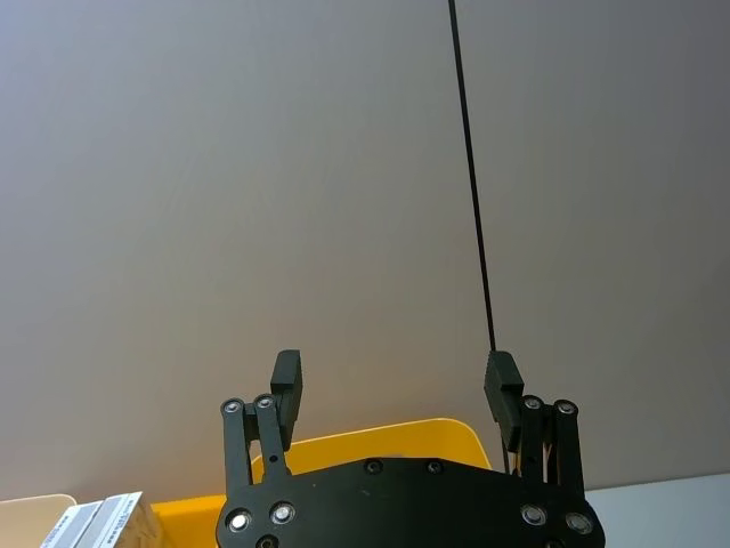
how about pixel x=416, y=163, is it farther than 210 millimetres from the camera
yes
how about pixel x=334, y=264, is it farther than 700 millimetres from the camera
no
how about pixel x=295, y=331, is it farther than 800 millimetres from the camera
no
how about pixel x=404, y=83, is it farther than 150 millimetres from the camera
yes
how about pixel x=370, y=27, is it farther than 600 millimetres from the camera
no
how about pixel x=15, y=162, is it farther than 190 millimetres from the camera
yes
